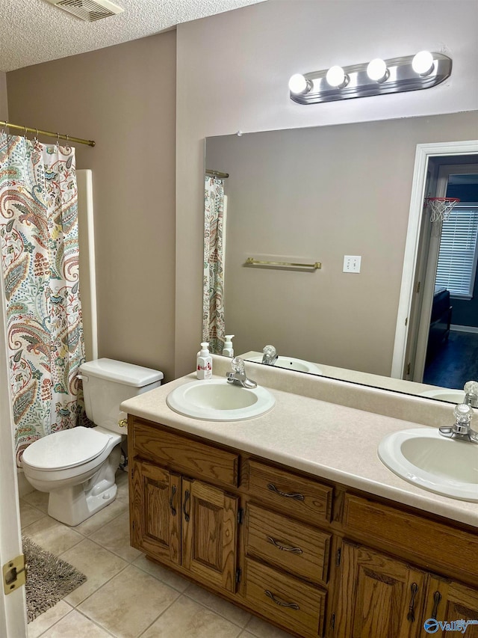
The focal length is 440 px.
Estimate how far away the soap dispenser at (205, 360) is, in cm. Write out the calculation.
Opposite edges: (204, 341), (204, 380)
Physical size ≈ 18.3 cm
Size in pixels = 380 - 341 = 39 px
Distance = focal length * physical size / size in pixels = 440 * 18.3 / 39 = 206.5 cm
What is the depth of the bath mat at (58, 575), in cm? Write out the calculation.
Opposite edges: (28, 538), (28, 623)
Physical size ≈ 37.0 cm
Size in pixels = 623 - 538 = 85 px
Distance = focal length * physical size / size in pixels = 440 * 37.0 / 85 = 191.5 cm
